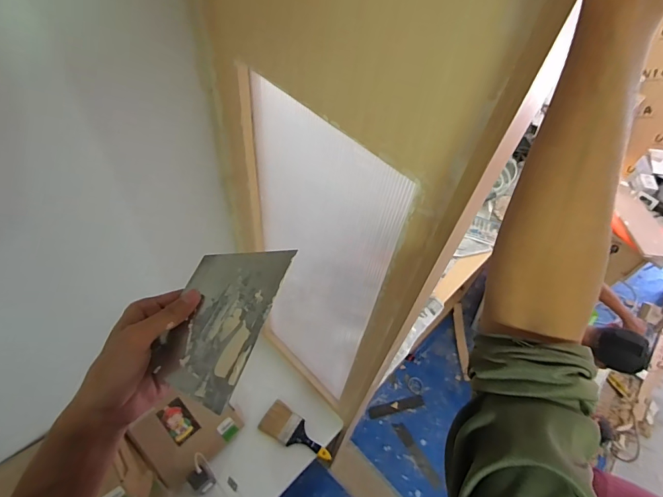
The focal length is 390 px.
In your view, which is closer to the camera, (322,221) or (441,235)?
(441,235)

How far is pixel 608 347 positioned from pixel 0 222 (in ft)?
6.47

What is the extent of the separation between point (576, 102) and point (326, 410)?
4.373 feet

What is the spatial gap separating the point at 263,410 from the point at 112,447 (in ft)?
3.72

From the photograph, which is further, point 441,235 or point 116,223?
point 116,223

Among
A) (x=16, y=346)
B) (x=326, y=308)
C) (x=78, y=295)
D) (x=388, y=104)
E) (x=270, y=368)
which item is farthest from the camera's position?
(x=270, y=368)

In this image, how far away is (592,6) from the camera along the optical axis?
0.22 metres

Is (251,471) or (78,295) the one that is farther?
(251,471)

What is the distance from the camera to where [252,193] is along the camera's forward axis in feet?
2.94

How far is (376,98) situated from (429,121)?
79 mm

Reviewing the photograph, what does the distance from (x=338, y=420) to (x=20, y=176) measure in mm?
1162

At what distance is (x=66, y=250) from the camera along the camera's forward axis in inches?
31.08

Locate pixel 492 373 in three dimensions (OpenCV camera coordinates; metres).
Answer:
(0.115, 0.089, 0.279)

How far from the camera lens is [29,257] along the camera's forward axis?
2.393 feet

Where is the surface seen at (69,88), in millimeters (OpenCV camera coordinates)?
(-431, -264, 661)

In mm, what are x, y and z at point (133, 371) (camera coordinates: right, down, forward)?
(-158, 98, 318)

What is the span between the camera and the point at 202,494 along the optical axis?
117.4cm

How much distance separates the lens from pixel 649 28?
218 millimetres

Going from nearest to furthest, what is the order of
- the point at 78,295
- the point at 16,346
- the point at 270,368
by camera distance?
1. the point at 16,346
2. the point at 78,295
3. the point at 270,368

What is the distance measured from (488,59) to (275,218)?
25.11 inches

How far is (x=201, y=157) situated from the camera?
948 mm

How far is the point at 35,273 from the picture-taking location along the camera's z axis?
75.2 centimetres

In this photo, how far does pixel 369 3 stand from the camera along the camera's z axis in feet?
1.37
